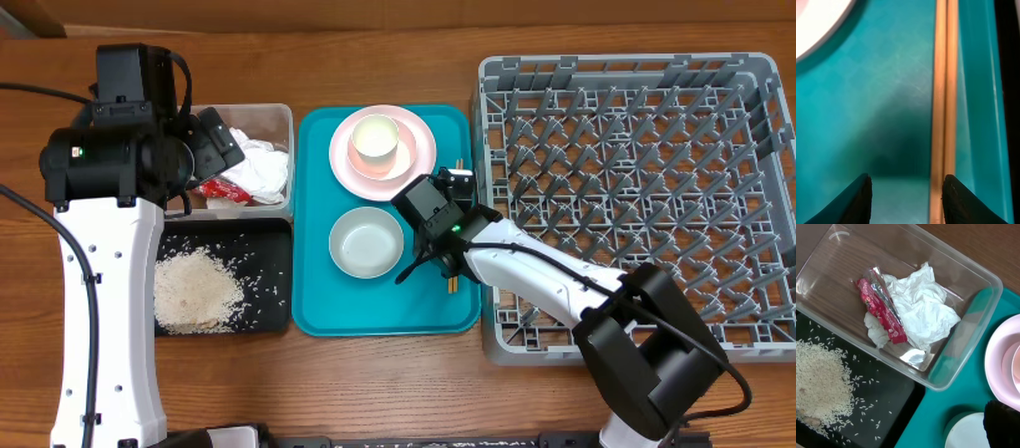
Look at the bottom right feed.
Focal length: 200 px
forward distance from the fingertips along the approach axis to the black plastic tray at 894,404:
0.201 metres.
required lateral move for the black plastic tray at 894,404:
Right.
